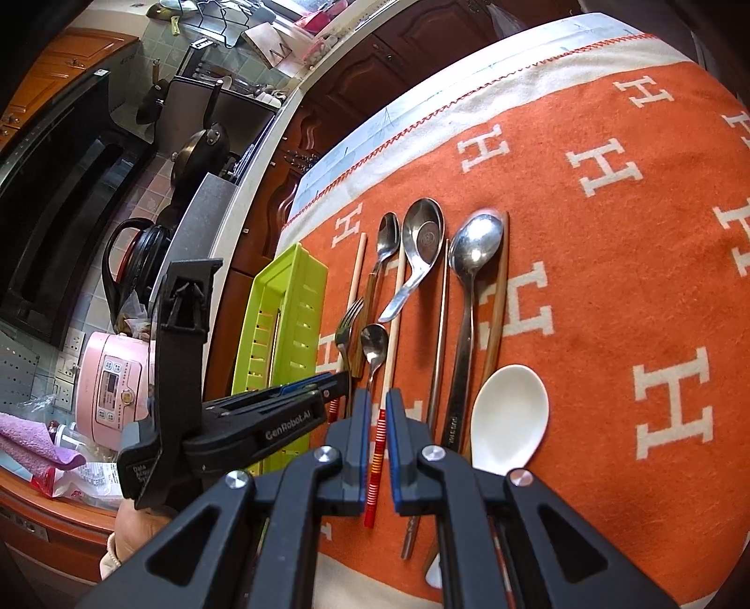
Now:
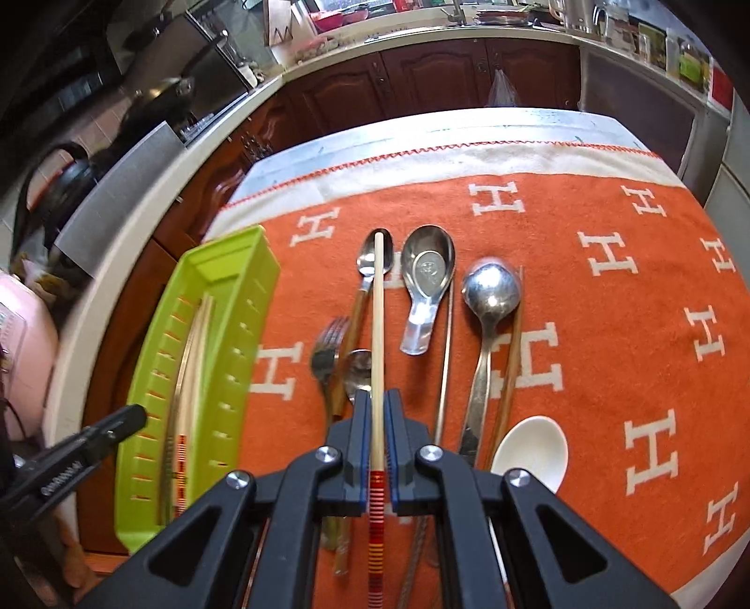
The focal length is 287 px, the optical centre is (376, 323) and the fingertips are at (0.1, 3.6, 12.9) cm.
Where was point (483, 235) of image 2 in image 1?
[472, 190]
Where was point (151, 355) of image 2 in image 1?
[244, 362]
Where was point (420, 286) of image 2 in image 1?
[422, 256]
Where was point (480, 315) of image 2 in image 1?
[459, 273]
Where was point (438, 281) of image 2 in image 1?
[436, 248]
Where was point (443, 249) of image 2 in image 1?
[434, 218]
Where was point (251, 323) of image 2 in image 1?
[307, 320]
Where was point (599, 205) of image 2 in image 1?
[590, 114]
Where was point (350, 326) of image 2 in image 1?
[363, 306]
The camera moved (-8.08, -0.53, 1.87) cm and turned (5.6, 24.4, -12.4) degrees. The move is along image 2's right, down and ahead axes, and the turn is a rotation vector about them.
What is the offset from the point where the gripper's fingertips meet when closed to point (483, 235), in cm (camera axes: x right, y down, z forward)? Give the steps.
Same point in image 1: (472, 190)
Lens distortion: noticeable, but triangulation still works here
Without the rotation = (472, 190) rotated by (-5.6, -24.4, 12.4) degrees = (367, 238)
Shift in x = 367 - 483 = -116 px
Pixels from centre = 367 - 376 = -9 px
Depth = (focal length * move right - pixels from centre * move ahead) / shift = (287 * (-8.08) - (-9) * 1.87) / (-116) = (-2318.96 - (-16.83)) / (-116) = -2302.13 / (-116) = 19.8 cm
Right of the camera: about 8.0 cm
Down from the camera: about -6.6 cm
From the fingertips = (right, down, depth) - fingertips = (8.0, -6.6, 19.8) - (0.1, 3.6, 12.9) = (7.9, -10.2, 6.9) cm
Would closing now pinch that exact spot? no
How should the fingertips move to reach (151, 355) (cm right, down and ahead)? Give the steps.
Same point in image 1: (244, 362)
Lens distortion: too large to triangulate
Depth by eye: about 20.6 cm
Right of the camera: about -20.9 cm
Down from the camera: about 3.0 cm
From the fingertips = (right, down, depth) - fingertips = (-20.9, 3.0, 20.6) - (0.1, 3.6, 12.9) = (-21.0, -0.6, 7.7) cm
Would closing now pinch that exact spot? no
